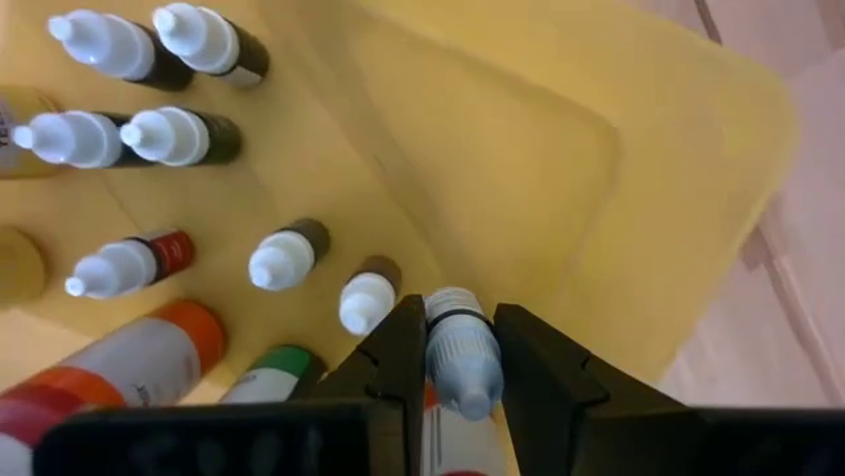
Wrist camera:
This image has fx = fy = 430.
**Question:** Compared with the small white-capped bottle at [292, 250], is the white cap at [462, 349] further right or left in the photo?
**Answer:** right

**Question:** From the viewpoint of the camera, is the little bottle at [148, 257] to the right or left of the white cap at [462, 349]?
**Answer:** left

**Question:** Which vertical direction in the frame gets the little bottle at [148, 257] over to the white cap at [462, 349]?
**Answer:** down

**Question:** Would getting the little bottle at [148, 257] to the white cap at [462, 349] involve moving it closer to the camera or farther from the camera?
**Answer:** closer

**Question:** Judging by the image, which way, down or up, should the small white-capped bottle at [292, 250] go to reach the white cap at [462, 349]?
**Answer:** down

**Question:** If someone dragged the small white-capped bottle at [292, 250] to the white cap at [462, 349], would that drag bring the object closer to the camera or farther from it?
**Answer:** closer

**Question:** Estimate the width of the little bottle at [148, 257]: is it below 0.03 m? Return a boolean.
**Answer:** true

